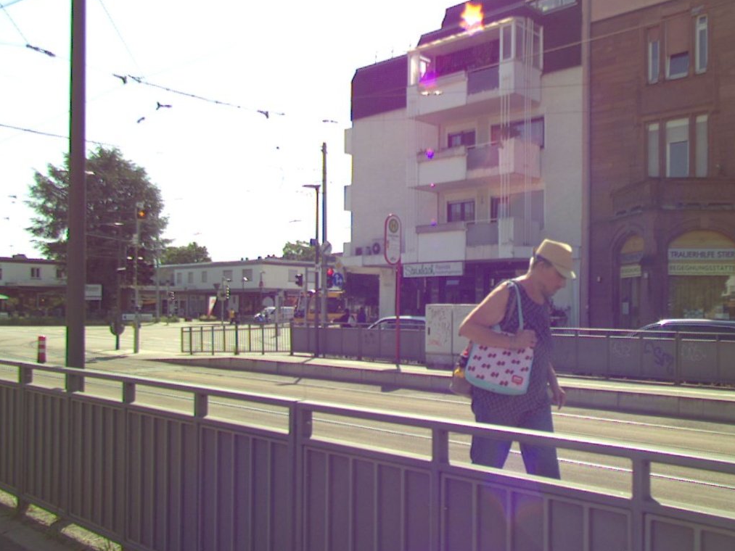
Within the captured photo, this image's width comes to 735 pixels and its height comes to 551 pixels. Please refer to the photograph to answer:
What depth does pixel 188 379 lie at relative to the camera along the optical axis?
17206mm

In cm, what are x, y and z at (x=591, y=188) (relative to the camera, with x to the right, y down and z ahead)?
(790, -297, 2487)

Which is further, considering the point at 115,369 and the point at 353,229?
the point at 353,229

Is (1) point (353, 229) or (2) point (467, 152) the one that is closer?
(2) point (467, 152)

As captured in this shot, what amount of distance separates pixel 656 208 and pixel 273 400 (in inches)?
545

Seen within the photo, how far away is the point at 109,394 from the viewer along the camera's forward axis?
14.1 metres

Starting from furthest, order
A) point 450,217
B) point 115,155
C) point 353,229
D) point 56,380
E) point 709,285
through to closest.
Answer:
point 115,155, point 353,229, point 450,217, point 709,285, point 56,380

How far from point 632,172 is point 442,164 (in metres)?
7.14

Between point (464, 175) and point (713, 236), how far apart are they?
9.19 m

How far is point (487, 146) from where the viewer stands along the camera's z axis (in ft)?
92.5

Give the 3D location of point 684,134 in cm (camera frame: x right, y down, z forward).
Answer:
(1029, -446, 2275)

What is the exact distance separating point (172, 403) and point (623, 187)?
17325mm

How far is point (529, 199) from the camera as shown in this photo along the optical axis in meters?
25.8

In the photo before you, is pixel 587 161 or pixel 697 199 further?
pixel 587 161

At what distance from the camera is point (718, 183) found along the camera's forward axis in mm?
21221

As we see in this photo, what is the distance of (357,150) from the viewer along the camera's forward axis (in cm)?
3367

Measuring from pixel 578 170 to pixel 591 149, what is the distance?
2.79 ft

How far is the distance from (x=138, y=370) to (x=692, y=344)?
14029 millimetres

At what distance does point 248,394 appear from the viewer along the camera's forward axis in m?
13.9

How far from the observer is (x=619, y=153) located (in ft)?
79.4

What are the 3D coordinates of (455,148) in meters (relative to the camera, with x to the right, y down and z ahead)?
(3.33, -4.61, 27.01)

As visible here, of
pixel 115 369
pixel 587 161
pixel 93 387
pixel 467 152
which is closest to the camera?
pixel 93 387

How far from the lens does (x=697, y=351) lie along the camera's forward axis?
495 inches
